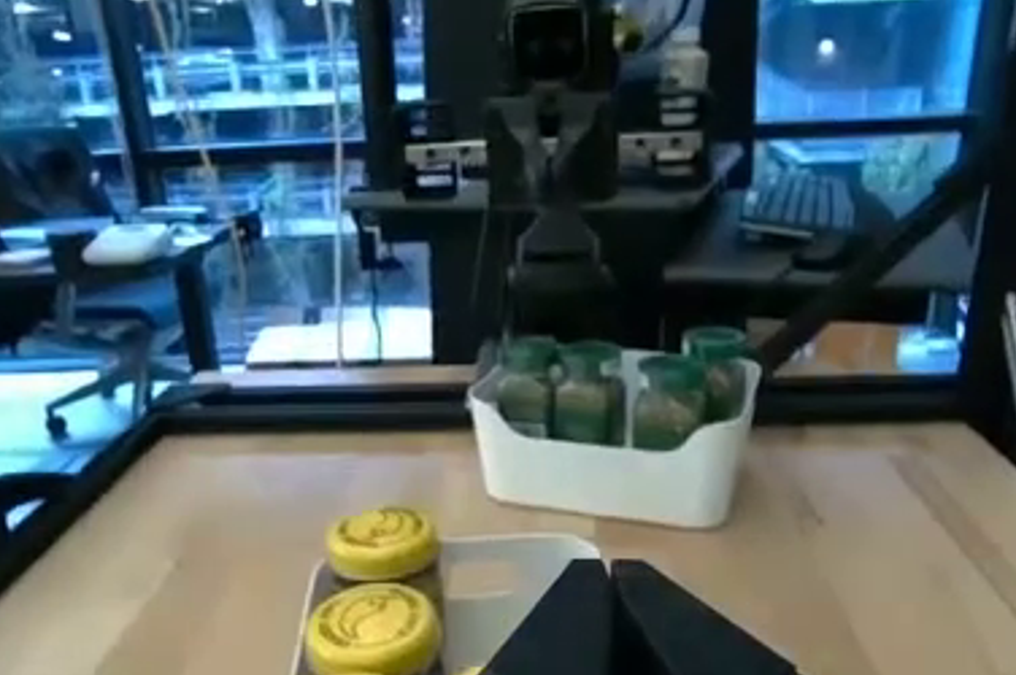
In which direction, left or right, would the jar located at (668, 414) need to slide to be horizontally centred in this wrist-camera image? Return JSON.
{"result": "left"}
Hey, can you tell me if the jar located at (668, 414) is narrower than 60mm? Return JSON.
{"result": true}
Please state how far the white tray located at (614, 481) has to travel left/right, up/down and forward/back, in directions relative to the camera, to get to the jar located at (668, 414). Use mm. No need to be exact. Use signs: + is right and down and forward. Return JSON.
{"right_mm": 33, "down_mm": -46, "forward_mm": -21}
